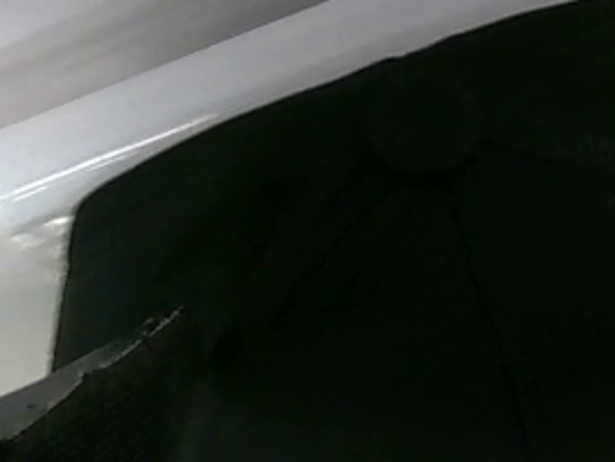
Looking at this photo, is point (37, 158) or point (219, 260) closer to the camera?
point (219, 260)

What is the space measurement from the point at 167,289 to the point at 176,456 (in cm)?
2.9

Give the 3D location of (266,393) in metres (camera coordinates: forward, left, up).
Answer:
(0.153, 0.006, -0.027)

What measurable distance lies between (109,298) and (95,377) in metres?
0.049

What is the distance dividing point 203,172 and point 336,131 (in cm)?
2.6

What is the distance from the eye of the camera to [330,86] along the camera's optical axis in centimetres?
15.6

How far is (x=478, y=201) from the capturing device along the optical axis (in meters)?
0.142

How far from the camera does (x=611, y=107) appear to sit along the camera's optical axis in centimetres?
14.6

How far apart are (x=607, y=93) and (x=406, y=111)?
1.43 inches

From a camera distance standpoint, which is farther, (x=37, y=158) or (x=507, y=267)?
(x=37, y=158)

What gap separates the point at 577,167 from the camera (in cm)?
14.1

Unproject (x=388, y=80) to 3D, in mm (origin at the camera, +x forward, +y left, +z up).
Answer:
(146, -14, 25)

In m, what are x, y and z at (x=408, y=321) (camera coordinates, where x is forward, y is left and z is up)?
(0.145, -0.017, -0.015)

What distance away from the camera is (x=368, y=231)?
0.146 meters

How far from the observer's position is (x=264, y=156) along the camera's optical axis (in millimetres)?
154

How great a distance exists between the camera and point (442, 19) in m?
0.157

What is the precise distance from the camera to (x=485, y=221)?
14.2 centimetres

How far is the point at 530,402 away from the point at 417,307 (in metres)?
0.025

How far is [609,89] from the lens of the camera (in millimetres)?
147

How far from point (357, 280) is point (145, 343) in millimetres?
35
